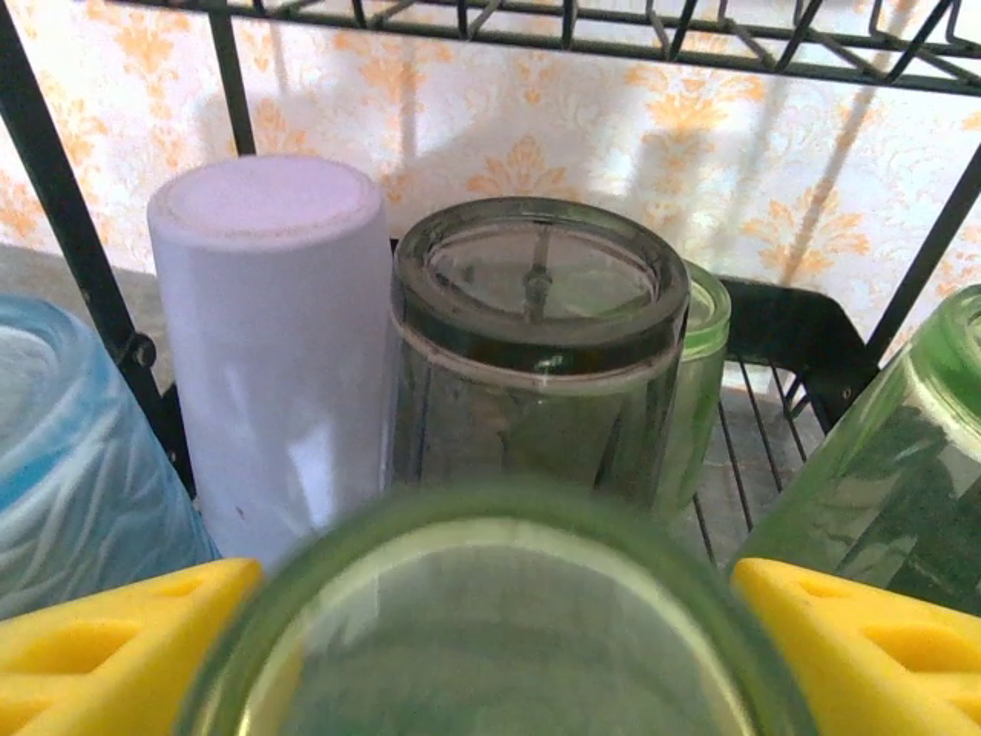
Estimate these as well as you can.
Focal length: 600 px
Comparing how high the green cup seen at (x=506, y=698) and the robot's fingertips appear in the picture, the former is lower.
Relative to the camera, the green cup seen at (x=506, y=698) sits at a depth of 0.068 m.
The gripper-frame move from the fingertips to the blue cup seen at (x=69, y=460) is 0.056 m left, 0.027 m up and 0.005 m back.
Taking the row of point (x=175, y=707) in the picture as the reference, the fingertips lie above it.
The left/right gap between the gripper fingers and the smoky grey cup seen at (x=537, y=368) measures 0.007 m right.
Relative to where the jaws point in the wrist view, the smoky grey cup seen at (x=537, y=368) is 0.027 m up.
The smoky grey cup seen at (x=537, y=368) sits 0.102 m from the camera.
